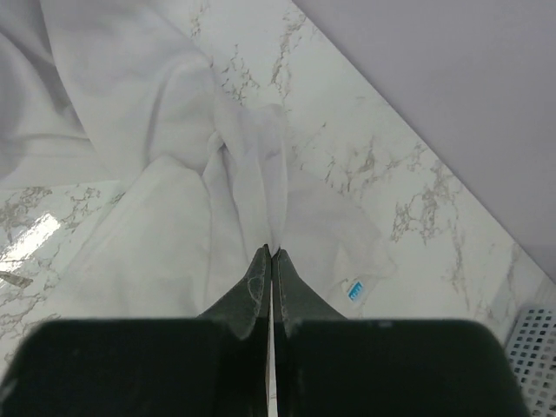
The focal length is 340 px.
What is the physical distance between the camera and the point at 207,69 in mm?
353

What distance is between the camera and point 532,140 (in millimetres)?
352

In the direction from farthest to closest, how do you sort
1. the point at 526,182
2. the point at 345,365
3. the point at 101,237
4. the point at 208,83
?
the point at 526,182, the point at 208,83, the point at 101,237, the point at 345,365

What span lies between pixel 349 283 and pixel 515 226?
263 mm

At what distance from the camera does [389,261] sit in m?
0.396

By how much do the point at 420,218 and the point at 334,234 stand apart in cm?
12.8

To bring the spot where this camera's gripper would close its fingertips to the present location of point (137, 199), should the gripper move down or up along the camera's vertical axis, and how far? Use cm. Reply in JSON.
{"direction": "up", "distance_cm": 3.0}

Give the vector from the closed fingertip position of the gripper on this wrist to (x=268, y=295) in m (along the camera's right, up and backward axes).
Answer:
(0.000, -0.003, 0.055)

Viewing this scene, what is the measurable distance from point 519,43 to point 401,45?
0.110 metres

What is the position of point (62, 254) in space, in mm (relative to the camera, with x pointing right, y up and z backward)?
(-182, -38, -286)

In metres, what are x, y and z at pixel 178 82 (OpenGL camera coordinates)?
(-0.099, 0.127, -0.341)

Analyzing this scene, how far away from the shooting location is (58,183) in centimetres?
29.2

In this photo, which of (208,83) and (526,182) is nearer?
(208,83)

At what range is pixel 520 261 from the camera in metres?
0.474

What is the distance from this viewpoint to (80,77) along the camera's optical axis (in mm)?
305

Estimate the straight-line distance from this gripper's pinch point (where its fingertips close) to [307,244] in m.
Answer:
0.210

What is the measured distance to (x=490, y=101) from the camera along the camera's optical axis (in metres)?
0.349

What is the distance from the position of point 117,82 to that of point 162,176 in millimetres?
100

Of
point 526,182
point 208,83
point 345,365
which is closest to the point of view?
point 345,365

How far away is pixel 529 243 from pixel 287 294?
1.669ft

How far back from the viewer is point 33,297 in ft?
0.901

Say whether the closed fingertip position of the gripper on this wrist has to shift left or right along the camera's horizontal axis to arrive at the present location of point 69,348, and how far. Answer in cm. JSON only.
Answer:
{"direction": "left", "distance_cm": 1.8}

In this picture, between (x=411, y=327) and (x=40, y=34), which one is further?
(x=40, y=34)

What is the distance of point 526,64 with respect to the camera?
30.3cm

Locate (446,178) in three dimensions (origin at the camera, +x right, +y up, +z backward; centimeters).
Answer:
(22.6, 4.1, -44.7)

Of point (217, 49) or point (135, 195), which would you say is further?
point (217, 49)

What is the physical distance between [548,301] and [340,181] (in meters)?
0.369
